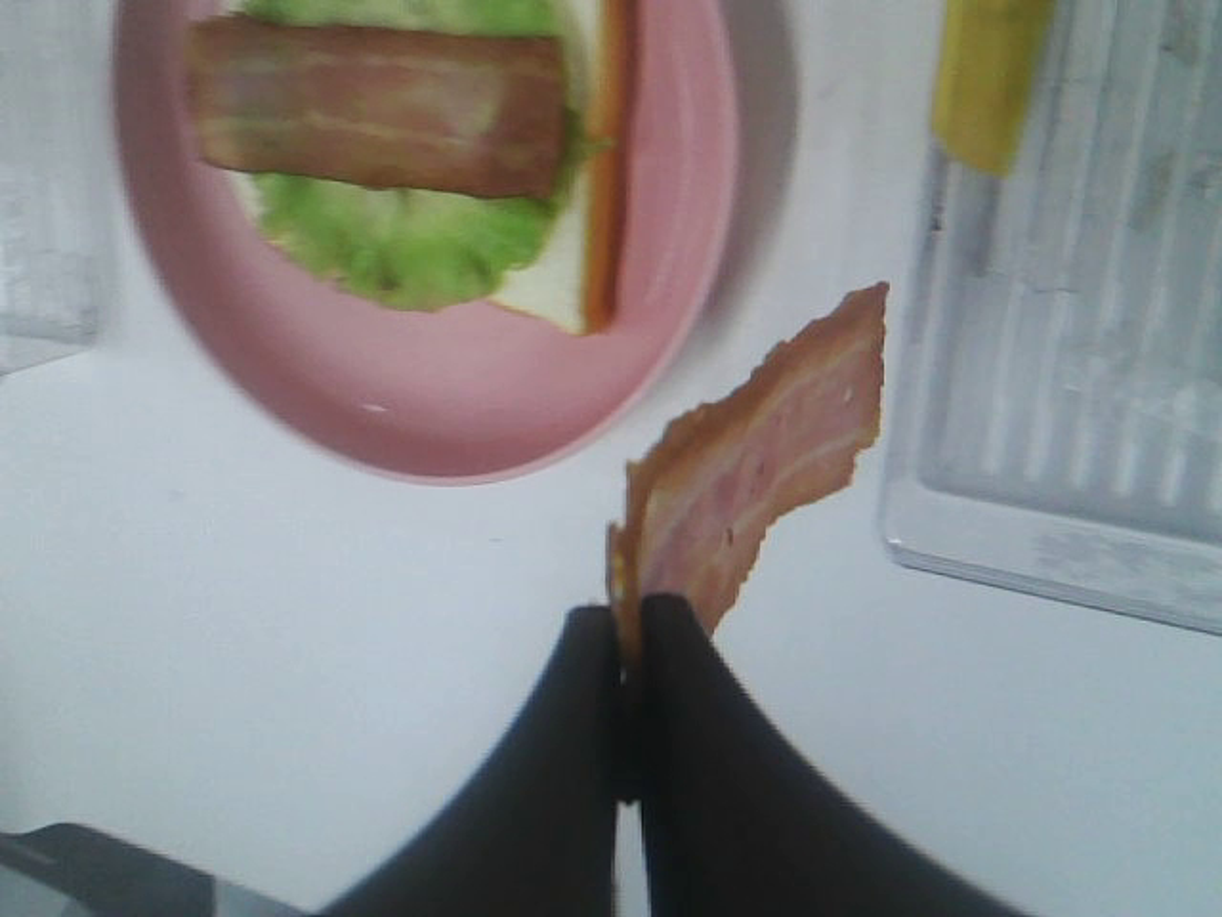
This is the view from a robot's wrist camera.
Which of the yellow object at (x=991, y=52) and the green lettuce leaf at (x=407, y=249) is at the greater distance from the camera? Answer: green lettuce leaf
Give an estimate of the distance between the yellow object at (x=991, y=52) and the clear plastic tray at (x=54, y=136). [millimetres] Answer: 323
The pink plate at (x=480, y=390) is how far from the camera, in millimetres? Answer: 317
